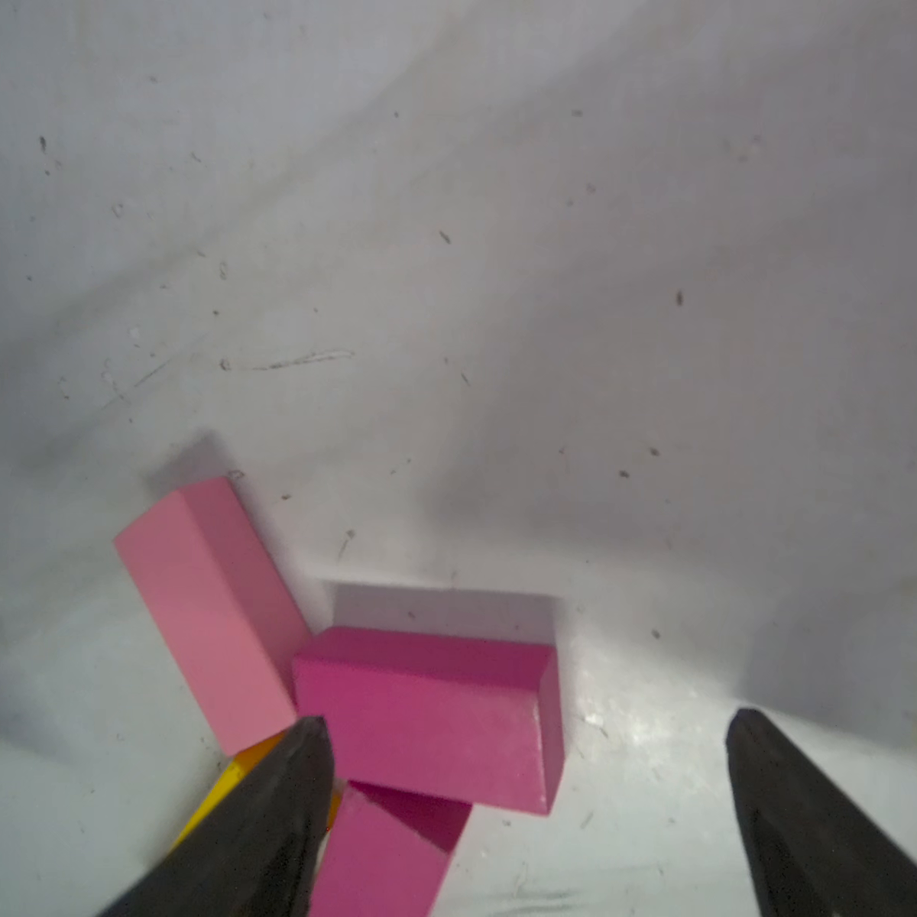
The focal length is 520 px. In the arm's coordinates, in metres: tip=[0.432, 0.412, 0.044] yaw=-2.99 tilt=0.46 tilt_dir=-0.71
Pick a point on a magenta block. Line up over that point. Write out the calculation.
Magenta block: pixel (429, 714)
Where the gripper would land: (539, 717)
Offset right in the image ≈ -0.024 m
Offset up in the image ≈ -0.004 m
Image right, in the arm's axes = (cos(yaw), sin(yaw)) = (cos(-2.99), sin(-2.99)) = (-0.989, -0.151)
Image up, in the arm's axes = (-sin(yaw), cos(yaw)) = (0.151, -0.989)
Move = offset right * image right + offset up * image up = -0.024 * (-0.989, -0.151) + (-0.004) * (0.151, -0.989) = (0.023, 0.008) m
Target = tip + move = (0.432, 0.412) + (0.023, 0.008) = (0.455, 0.420) m
Distance to move = sqrt(0.023^2 + 0.008^2) = 0.024 m
Lined up to begin with (within 0.02 m)? 0.024 >= 0.02, so no
